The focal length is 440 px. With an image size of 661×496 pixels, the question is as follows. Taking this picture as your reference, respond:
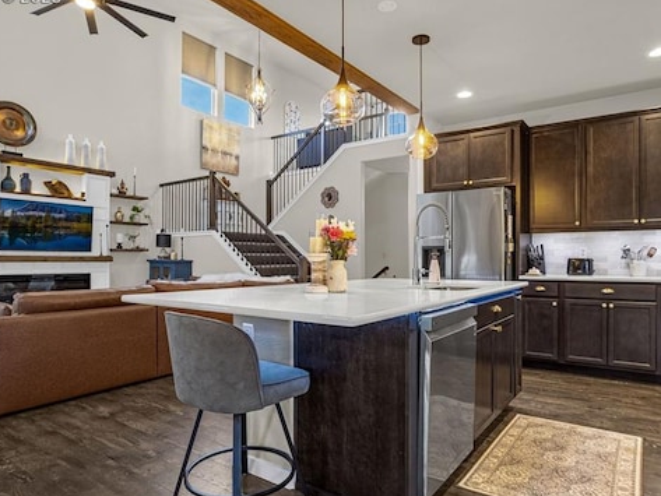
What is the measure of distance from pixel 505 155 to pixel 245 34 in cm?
716

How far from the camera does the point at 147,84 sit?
8431 mm

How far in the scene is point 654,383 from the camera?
3944 millimetres

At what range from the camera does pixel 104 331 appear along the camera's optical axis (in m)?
3.56

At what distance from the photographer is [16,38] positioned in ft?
22.1

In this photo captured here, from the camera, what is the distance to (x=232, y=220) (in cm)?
919

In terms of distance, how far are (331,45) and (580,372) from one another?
12.7 ft

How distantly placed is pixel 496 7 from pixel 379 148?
4.14m

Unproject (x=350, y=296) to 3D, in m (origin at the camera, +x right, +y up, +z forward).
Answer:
(0.09, -0.24, 2.12)

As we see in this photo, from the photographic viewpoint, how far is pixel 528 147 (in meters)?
4.95

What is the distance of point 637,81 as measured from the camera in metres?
4.36

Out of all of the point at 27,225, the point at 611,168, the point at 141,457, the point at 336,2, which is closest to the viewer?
the point at 141,457

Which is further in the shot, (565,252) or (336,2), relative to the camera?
(565,252)

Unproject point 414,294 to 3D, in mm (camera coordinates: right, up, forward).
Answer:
(437, -241, 2290)

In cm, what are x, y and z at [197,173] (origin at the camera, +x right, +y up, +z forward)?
(-278, 155, 932)

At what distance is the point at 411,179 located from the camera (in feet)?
19.1

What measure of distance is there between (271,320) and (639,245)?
427cm

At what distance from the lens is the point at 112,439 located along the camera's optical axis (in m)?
2.68

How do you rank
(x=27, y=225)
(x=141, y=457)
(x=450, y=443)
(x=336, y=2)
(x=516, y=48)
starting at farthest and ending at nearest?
1. (x=27, y=225)
2. (x=516, y=48)
3. (x=336, y=2)
4. (x=141, y=457)
5. (x=450, y=443)

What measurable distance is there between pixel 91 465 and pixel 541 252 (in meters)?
4.74

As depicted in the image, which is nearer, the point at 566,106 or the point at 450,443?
the point at 450,443

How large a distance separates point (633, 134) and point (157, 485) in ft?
16.2
